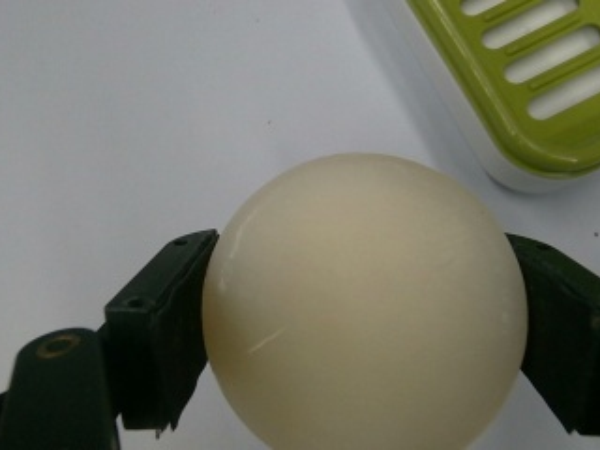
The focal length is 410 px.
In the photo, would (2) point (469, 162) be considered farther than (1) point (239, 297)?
Yes

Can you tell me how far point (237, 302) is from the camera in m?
0.08

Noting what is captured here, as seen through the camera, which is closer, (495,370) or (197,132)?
(495,370)

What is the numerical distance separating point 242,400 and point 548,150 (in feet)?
0.38

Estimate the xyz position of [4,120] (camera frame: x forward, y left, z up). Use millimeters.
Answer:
(201, 143, 50)

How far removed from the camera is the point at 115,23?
0.660ft

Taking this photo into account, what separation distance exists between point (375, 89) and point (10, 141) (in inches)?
6.83

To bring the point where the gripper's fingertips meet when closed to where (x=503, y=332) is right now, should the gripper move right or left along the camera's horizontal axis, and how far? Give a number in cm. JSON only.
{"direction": "right", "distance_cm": 2.5}

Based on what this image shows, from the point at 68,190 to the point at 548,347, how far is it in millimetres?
194

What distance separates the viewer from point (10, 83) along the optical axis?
8.04 inches

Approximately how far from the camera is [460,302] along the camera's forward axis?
7.2 centimetres

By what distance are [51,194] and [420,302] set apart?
7.13 inches

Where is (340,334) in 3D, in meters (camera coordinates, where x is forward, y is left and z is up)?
(0.072, -0.007, -0.019)

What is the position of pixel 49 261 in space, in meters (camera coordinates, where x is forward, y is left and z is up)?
(0.183, 0.110, -0.016)

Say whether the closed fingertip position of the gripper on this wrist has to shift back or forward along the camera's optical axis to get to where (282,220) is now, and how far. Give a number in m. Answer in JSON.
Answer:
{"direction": "back", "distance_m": 0.035}

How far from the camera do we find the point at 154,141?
186mm

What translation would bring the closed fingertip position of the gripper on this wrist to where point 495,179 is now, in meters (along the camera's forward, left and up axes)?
(0.040, -0.062, 0.024)

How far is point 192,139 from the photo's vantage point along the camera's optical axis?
18.3 centimetres

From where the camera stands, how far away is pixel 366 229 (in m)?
0.07

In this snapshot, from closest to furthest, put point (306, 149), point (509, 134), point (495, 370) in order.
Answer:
point (495, 370)
point (509, 134)
point (306, 149)

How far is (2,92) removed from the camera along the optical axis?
0.20m

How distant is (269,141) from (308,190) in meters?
0.10

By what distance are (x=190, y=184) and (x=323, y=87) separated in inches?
2.83

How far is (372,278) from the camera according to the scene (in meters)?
0.07

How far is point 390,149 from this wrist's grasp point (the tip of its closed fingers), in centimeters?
7.2

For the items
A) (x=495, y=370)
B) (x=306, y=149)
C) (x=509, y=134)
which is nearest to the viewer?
(x=495, y=370)

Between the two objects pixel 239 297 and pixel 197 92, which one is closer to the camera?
pixel 239 297
